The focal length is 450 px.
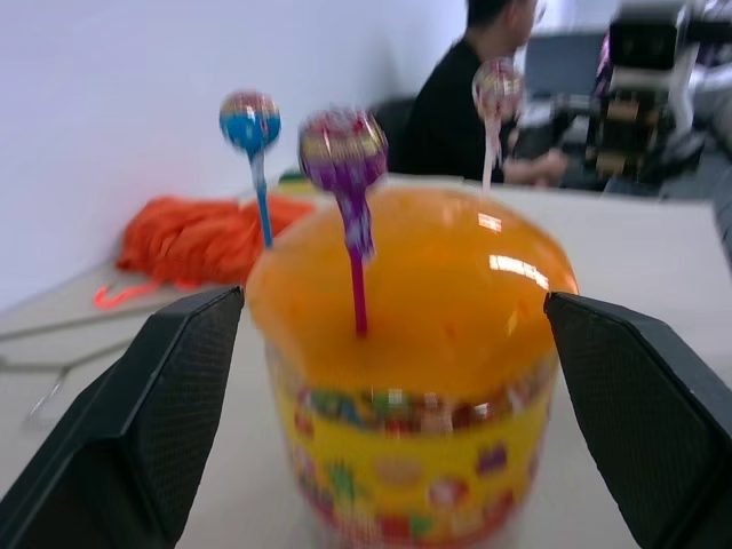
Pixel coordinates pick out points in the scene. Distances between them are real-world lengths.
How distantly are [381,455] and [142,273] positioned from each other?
0.561 meters

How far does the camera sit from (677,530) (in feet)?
0.203

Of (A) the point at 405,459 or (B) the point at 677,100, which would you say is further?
(B) the point at 677,100

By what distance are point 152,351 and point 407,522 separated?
14.5 centimetres

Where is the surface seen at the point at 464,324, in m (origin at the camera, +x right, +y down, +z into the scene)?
(0.029, 0.014, 0.134)

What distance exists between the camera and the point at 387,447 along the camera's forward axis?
0.157 metres

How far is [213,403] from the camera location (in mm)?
81

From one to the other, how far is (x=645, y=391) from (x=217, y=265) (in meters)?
0.565

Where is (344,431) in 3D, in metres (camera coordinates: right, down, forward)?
(-0.008, 0.056, 0.161)

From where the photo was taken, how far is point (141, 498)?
0.061 metres

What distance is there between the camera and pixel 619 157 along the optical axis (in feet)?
1.045

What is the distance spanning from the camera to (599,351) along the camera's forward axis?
3.18 inches

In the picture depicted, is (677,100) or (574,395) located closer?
(574,395)

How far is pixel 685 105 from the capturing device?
29.7cm

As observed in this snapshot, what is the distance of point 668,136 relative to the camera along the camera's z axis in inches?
11.98

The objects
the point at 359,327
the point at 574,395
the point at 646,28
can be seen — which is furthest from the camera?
the point at 646,28

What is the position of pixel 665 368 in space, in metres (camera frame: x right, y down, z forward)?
(0.044, 0.014, 0.065)

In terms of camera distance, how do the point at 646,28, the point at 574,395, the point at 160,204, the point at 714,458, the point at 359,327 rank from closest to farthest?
the point at 714,458, the point at 574,395, the point at 359,327, the point at 646,28, the point at 160,204

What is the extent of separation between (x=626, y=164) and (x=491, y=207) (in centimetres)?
18.8

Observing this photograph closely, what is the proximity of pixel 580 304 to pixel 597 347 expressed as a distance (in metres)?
0.011

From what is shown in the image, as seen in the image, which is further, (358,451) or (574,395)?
(358,451)

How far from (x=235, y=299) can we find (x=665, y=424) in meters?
0.080

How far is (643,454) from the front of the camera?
0.068 metres
